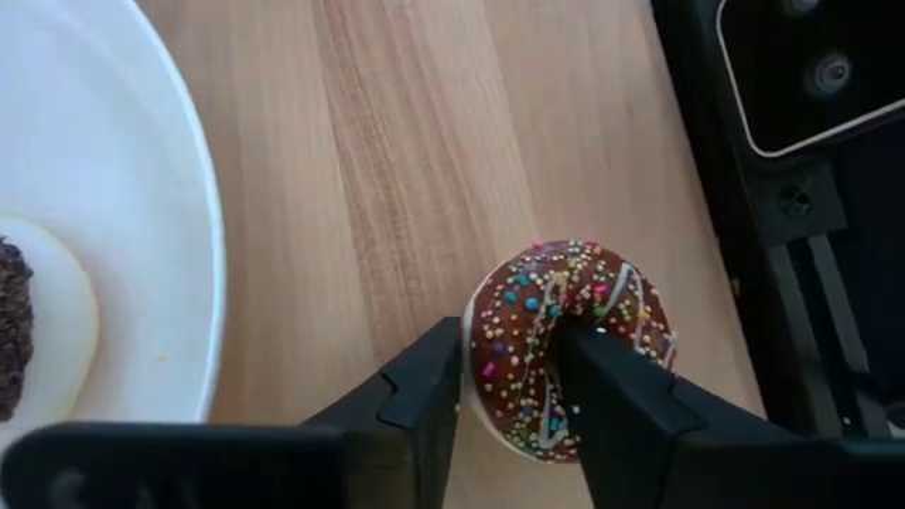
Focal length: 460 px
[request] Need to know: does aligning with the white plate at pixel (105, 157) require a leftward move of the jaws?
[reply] yep
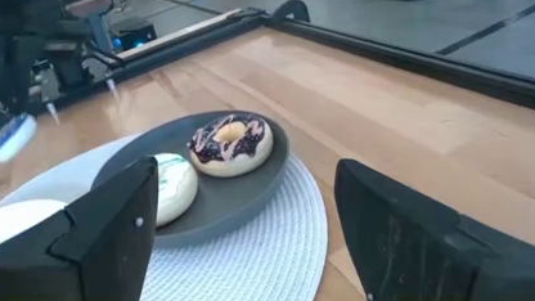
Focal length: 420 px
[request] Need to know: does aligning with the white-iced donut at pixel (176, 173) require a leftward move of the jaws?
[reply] yep
